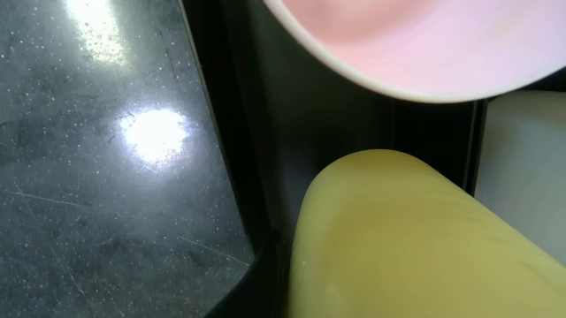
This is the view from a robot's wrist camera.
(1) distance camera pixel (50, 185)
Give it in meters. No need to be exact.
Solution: About 0.13 m
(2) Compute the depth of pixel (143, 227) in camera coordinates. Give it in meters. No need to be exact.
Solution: About 0.15 m
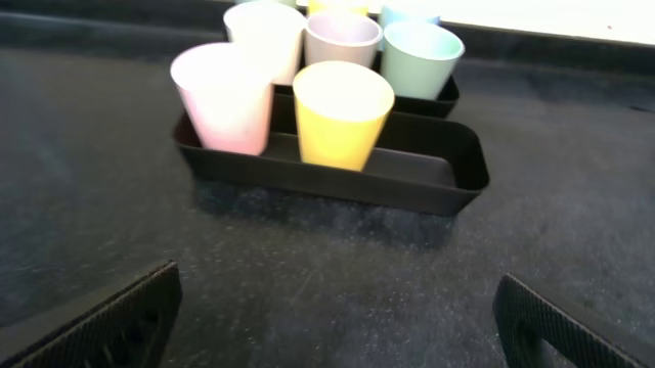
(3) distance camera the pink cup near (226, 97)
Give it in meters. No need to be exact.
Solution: About 0.25 m
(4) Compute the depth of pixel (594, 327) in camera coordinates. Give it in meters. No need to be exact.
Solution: About 0.07 m
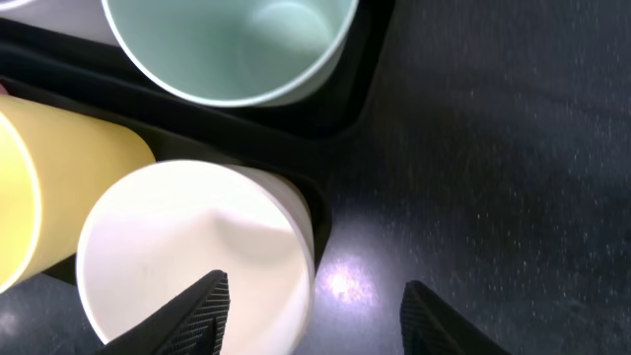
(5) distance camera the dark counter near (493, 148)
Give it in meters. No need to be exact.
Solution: About 0.18 m
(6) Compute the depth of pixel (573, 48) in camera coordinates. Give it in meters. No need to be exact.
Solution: About 0.17 m
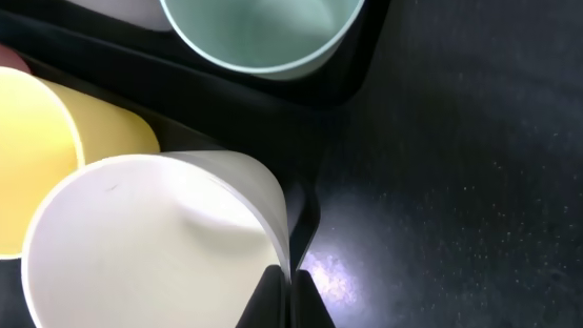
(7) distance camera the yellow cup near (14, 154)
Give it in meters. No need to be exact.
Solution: About 0.16 m
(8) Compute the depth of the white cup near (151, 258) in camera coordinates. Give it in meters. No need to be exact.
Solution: About 0.13 m
